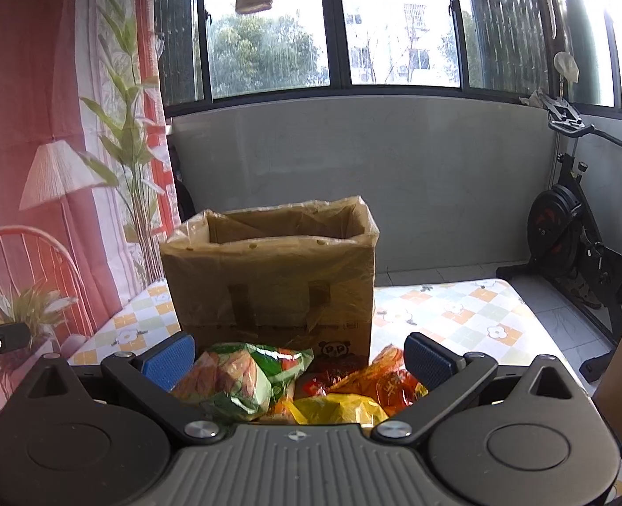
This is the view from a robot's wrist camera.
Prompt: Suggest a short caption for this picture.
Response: Gripper facing snack packets and a box

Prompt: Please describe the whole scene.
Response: A dark gripper reaches toward a table with a patterned cloth, where several shiny, colorful packets lie in front of an open brown box. Behind the table are a plain grey wall and a row of windows. A printed pink curtain hangs on the left, and a black exercise bike stands on the right.

Prompt: Determine the distance from the cardboard box near (274, 280) to the surface at (430, 229). [metres]
Response: 1.556 m

Prompt: How far back from the lens is the orange-red packet near (388, 382), in metres?
Response: 0.389 m

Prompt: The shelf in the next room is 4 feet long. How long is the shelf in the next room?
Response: 4 feet

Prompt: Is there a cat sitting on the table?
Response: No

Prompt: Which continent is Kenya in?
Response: Kenya is in Africa.

